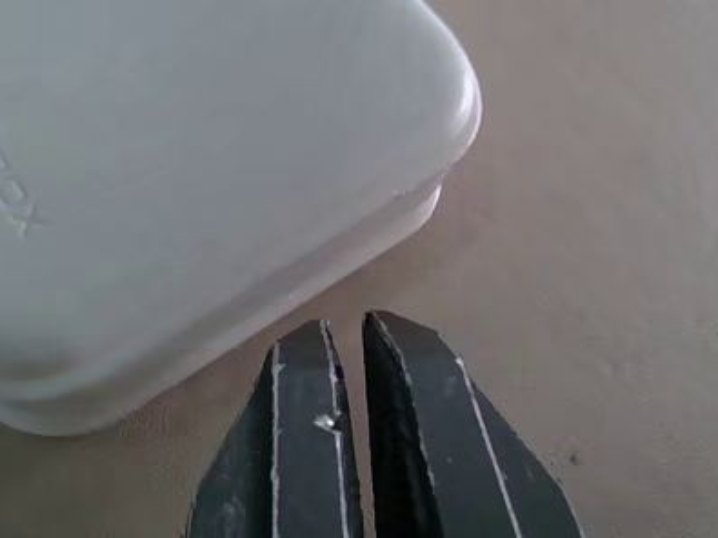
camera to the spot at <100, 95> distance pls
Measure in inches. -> It's about 3.9 in away.
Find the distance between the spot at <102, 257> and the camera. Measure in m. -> Roughly 0.089 m from the viewpoint.
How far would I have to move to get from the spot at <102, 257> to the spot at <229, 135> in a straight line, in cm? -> Approximately 2.5 cm.
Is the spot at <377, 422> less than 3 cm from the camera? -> No.
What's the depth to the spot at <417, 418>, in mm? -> 70 mm, roughly.
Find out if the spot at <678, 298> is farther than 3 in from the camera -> Yes.
